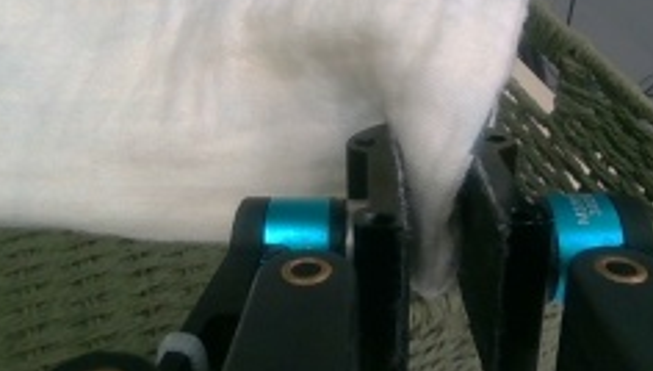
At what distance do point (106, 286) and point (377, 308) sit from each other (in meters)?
0.236

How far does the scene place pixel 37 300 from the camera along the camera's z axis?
0.278 m

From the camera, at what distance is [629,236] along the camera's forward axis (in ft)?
0.246

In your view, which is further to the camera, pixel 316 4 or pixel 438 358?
pixel 438 358

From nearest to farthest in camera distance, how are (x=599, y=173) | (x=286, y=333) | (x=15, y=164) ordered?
(x=286, y=333)
(x=15, y=164)
(x=599, y=173)

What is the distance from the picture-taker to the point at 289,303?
62 mm

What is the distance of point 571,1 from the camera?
1.793 metres

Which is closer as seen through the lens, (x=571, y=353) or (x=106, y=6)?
(x=571, y=353)

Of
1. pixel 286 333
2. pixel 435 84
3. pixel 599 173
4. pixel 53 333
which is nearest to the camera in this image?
pixel 286 333

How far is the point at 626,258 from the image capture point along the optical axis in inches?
2.68

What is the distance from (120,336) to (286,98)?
183 millimetres

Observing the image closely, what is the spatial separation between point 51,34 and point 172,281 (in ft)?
0.495

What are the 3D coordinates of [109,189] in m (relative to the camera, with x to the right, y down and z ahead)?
(-0.055, 0.001, 0.158)

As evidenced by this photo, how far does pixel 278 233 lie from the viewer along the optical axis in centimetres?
8.0

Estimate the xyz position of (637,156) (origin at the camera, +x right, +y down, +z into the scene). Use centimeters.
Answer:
(11.9, -1.1, 22.2)

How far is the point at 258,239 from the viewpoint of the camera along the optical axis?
81 millimetres

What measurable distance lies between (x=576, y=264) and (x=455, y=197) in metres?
0.030

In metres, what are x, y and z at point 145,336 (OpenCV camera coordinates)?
(-0.078, 0.065, 0.270)

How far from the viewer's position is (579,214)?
77mm

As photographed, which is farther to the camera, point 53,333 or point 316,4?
point 53,333

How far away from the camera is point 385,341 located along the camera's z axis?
3.07 inches

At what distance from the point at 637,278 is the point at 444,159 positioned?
37mm
